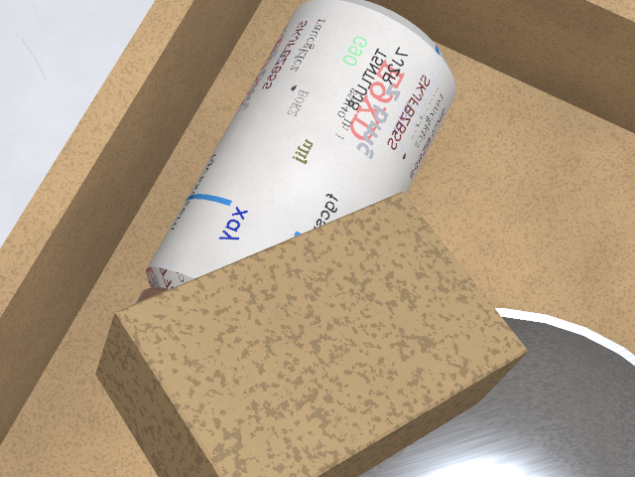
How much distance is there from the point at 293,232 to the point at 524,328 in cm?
8.9

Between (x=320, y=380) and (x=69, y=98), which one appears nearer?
(x=320, y=380)

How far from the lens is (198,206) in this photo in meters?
0.35

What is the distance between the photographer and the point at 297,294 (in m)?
0.29

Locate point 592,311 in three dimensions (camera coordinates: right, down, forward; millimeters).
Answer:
(107, 28, 404)

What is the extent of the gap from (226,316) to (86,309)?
0.436ft

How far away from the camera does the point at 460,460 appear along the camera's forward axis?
0.38m

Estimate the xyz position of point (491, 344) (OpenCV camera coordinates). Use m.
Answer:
(0.051, 0.031, 0.306)

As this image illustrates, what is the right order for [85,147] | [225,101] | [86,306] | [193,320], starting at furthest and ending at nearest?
[225,101]
[86,306]
[85,147]
[193,320]

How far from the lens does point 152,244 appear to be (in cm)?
40.7

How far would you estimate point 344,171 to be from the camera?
1.141 feet

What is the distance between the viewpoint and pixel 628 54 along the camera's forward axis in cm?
37.9

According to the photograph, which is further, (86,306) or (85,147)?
(86,306)

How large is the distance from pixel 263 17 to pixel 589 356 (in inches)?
7.64

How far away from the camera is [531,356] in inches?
14.60

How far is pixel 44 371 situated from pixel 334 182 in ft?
0.45

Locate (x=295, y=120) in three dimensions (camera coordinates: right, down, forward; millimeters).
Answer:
(-8, -40, 350)

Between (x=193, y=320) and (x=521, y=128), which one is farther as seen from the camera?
(x=521, y=128)

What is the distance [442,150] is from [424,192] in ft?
0.07

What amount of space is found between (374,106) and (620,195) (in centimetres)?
12.4

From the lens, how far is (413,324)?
0.987 feet

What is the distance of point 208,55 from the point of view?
0.40 meters

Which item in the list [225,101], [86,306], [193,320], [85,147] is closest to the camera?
[193,320]
